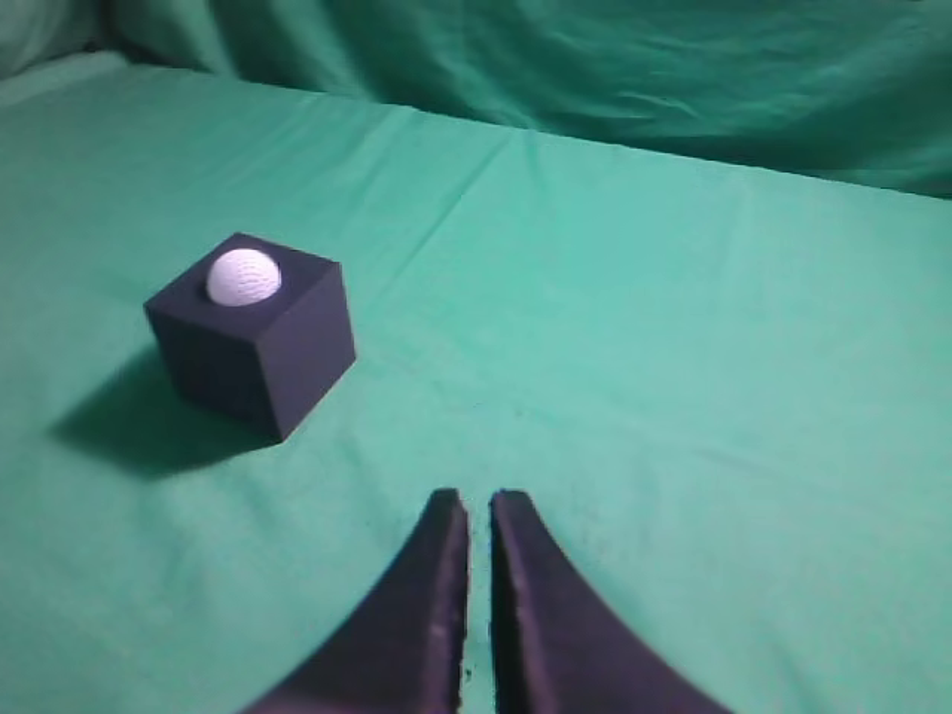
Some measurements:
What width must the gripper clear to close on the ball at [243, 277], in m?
0.040 m.
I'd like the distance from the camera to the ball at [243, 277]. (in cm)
41.7 cm.
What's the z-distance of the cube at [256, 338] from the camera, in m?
0.394 m.
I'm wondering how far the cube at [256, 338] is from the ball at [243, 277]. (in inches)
1.7 in.
